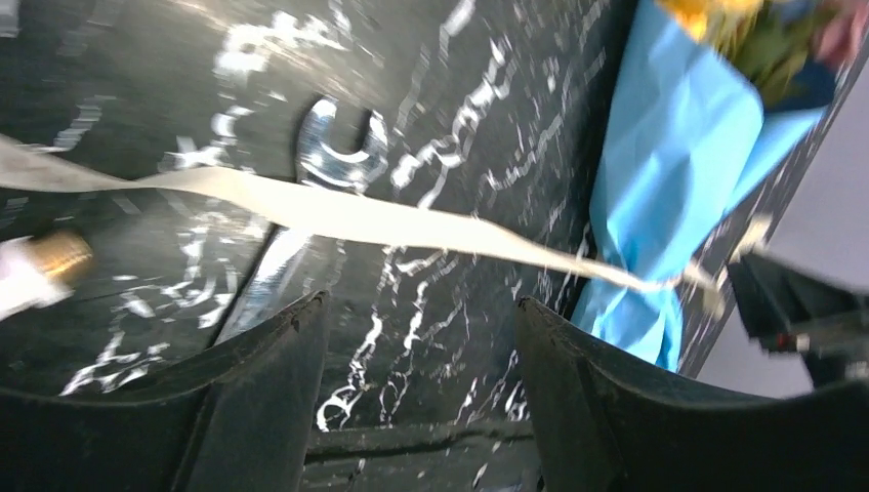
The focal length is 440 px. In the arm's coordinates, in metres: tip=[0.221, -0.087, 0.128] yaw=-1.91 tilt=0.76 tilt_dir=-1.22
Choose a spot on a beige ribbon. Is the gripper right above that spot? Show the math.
Beige ribbon: at (333, 214)
Where the gripper would land: (294, 210)
Error right in the image ≈ 0.023 m
Error up in the image ≈ -0.007 m
Image right, in the arm's axes = (cos(yaw), sin(yaw)) = (cos(-1.91), sin(-1.91)) = (-0.333, -0.943)
Image up, in the arm's axes = (-sin(yaw), cos(yaw)) = (0.943, -0.333)
Move = error right × image right + error up × image up = 0.023 × (-0.333, -0.943) + (-0.007) × (0.943, -0.333) = (-0.014, -0.019) m
Target = tip + move = (0.221, -0.087) + (-0.014, -0.019) = (0.207, -0.106) m
Length of the move = √((-0.014)² + (-0.019)²) = 0.024 m
Lined up (within 0.02 m)? 0.024 ≥ 0.02, so no
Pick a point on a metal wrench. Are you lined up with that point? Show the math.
Metal wrench: at (336, 171)
Where the gripper would land: (294, 210)
Error right in the image ≈ 0.026 m
Error up in the image ≈ 0.018 m
Image right, in the arm's axes = (cos(yaw), sin(yaw)) = (cos(-1.91), sin(-1.91)) = (-0.333, -0.943)
Image up, in the arm's axes = (-sin(yaw), cos(yaw)) = (0.943, -0.333)
Move = error right × image right + error up × image up = 0.026 × (-0.333, -0.943) + 0.018 × (0.943, -0.333) = (0.008, -0.031) m
Target = tip + move = (0.221, -0.087) + (0.008, -0.031) = (0.229, -0.118) m
Length of the move = √(0.008² + (-0.031)²) = 0.032 m
Lined up (within 0.02 m)? 0.032 ≥ 0.02, so no
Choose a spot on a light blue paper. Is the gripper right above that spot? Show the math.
Light blue paper: at (695, 146)
Where the gripper would land: (294, 210)
Error right in the image ≈ 0.250 m
Error up in the image ≈ 0.020 m
Image right, in the arm's axes = (cos(yaw), sin(yaw)) = (cos(-1.91), sin(-1.91)) = (-0.333, -0.943)
Image up, in the arm's axes = (-sin(yaw), cos(yaw)) = (0.943, -0.333)
Move = error right × image right + error up × image up = 0.250 × (-0.333, -0.943) + 0.020 × (0.943, -0.333) = (-0.064, -0.242) m
Target = tip + move = (0.221, -0.087) + (-0.064, -0.242) = (0.157, -0.329) m
Length of the move = √((-0.064)² + (-0.242)²) = 0.250 m
Lined up (within 0.02 m)? 0.250 ≥ 0.02, so no
